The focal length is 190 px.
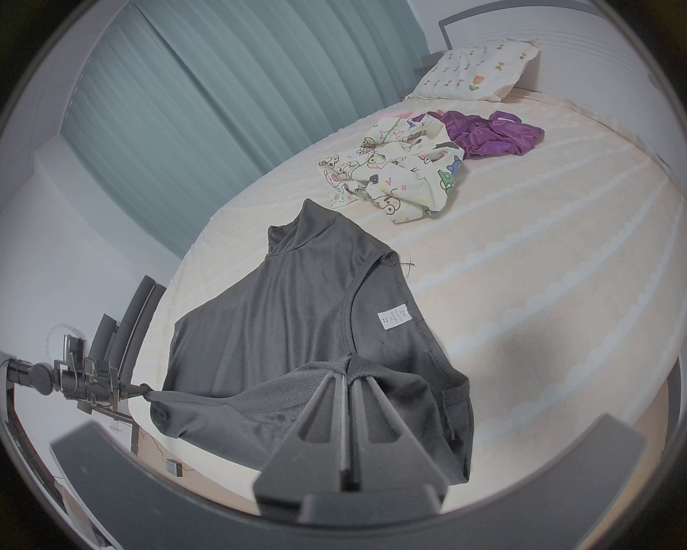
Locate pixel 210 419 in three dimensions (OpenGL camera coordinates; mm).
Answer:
(-196, -213, -194)

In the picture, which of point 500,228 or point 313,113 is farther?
point 313,113

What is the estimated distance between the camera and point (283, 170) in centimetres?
88.2

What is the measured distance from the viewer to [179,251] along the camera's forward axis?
1.890 meters

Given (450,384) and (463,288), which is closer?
(450,384)

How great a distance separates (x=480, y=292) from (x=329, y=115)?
60.52 inches

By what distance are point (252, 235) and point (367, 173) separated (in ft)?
1.278

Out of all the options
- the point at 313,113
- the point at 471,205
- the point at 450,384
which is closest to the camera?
the point at 450,384

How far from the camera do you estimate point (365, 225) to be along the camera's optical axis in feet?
0.963

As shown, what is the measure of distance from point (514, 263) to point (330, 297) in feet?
0.720

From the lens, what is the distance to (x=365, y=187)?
30.5 cm

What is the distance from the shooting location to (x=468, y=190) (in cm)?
23.8

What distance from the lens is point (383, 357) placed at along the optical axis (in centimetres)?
17.0

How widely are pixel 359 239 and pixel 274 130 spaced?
147.1 cm

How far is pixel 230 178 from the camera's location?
4.502 feet

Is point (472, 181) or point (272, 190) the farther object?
point (272, 190)

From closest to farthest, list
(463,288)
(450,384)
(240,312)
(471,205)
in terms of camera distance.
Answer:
(450,384), (463,288), (471,205), (240,312)

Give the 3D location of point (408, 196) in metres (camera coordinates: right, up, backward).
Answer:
(0.084, 0.102, -0.220)

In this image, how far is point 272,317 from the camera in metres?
0.270

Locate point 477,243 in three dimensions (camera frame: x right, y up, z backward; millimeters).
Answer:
(159, 38, -188)

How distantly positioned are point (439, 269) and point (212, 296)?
510 mm

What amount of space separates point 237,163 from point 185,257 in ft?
2.941

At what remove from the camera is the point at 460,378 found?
12.6 centimetres
